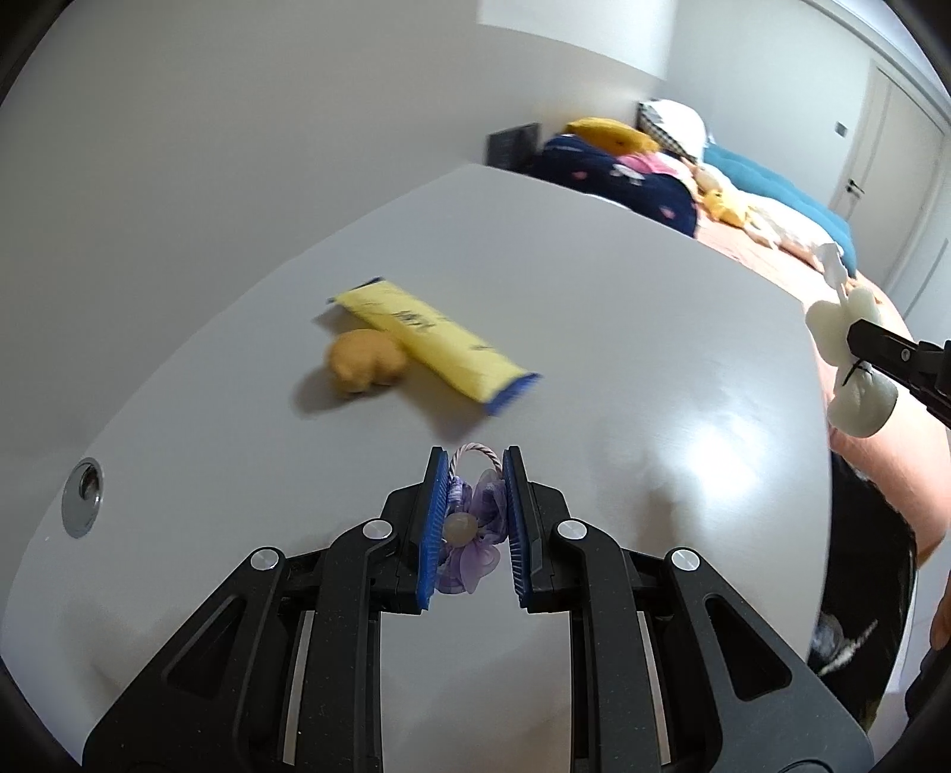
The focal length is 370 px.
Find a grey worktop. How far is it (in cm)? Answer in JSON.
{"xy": [595, 310], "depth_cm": 27.0}
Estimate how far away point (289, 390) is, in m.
0.209
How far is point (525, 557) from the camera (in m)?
0.072
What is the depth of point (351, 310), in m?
0.235
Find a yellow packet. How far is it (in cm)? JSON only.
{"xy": [434, 339], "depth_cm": 20.7}
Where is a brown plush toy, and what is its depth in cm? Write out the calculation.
Location: (364, 363)
Edge pixels: (328, 370), (403, 349)
Size in the image = sqrt((403 - 328)^2 + (370 - 349)^2) = 78 px
Real size ≈ 4.4 cm
Distance from the camera = focal length * real size / size in the image = 370 * 4.4 / 78 = 20.9 cm
